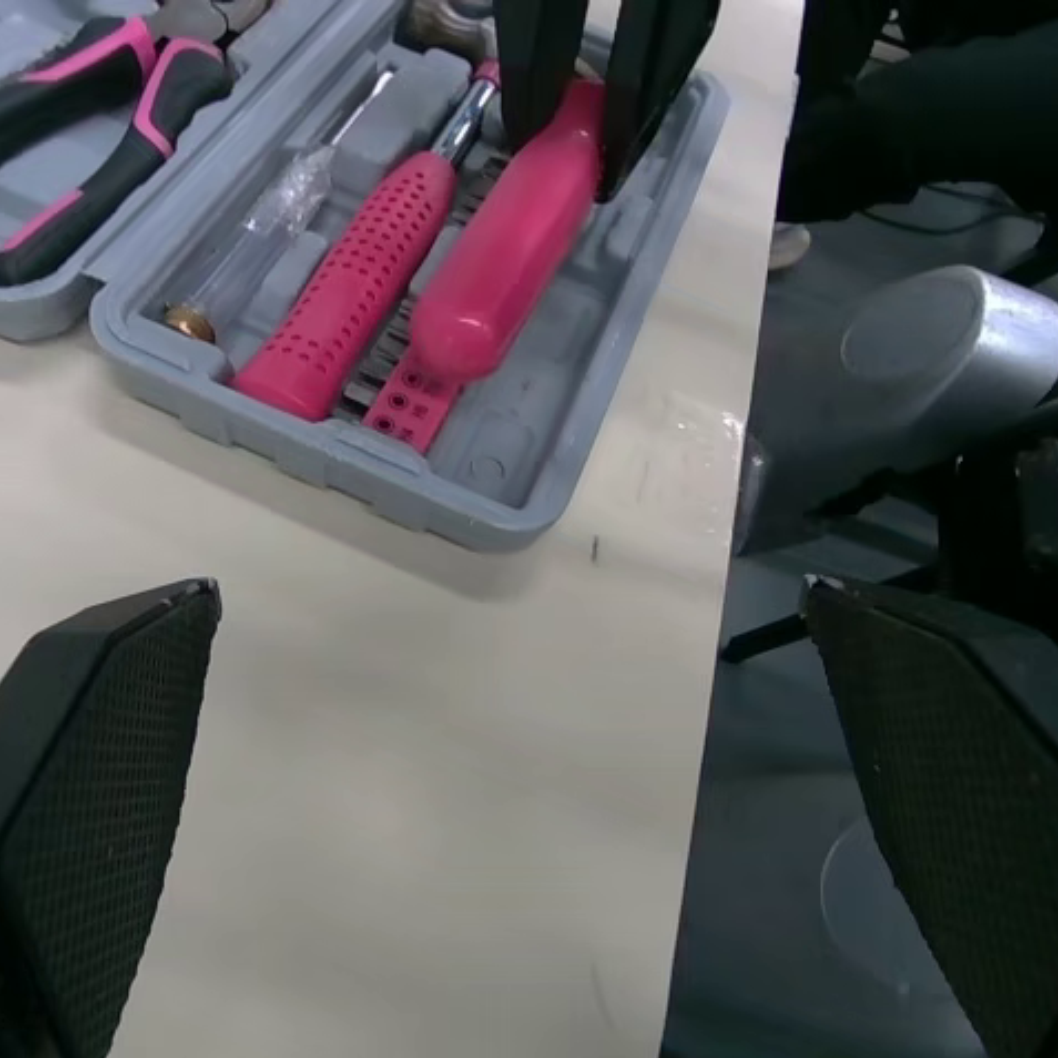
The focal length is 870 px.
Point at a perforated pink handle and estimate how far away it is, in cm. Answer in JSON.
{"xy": [298, 371], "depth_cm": 20.2}
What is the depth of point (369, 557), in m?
0.199
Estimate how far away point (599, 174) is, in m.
0.207
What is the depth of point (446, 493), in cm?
19.0
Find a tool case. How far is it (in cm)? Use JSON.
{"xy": [495, 426], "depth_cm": 21.9}
